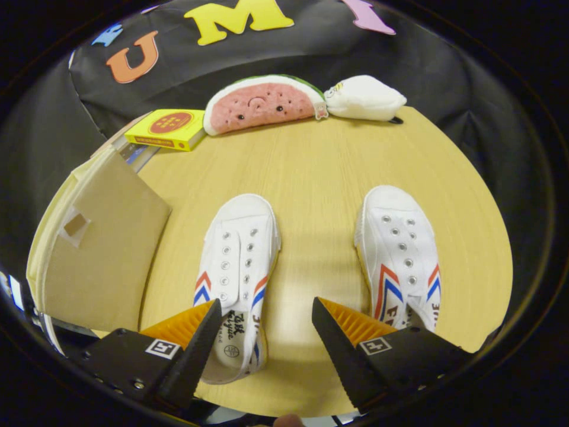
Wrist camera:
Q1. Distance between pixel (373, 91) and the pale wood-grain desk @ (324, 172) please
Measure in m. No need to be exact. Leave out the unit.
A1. 0.27

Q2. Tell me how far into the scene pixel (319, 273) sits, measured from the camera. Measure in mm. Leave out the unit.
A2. 188

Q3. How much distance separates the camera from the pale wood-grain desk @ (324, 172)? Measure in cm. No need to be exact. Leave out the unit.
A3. 29

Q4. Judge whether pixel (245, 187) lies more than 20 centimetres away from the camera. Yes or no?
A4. yes

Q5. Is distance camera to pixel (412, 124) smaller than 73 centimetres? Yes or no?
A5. yes

